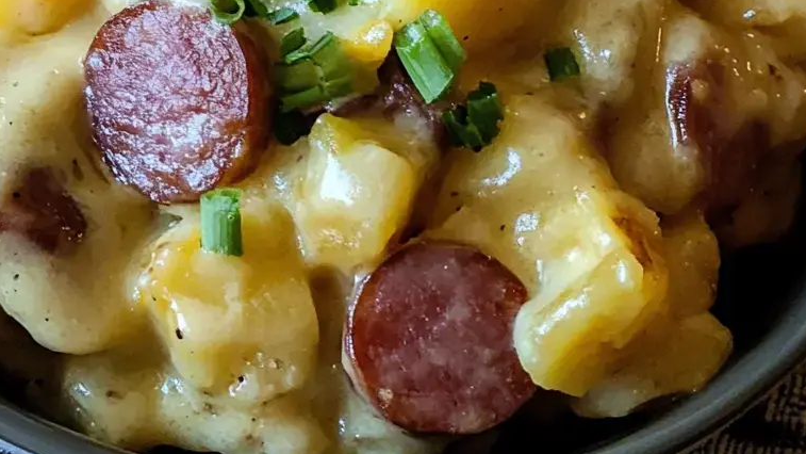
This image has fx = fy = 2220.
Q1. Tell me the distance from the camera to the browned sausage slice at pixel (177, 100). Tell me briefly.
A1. About 31.9 centimetres.

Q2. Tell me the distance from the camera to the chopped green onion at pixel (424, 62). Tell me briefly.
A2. About 31.4 centimetres.

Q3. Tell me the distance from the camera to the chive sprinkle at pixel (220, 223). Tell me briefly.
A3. About 30.9 centimetres.

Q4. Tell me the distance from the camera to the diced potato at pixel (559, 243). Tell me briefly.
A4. About 30.9 centimetres.

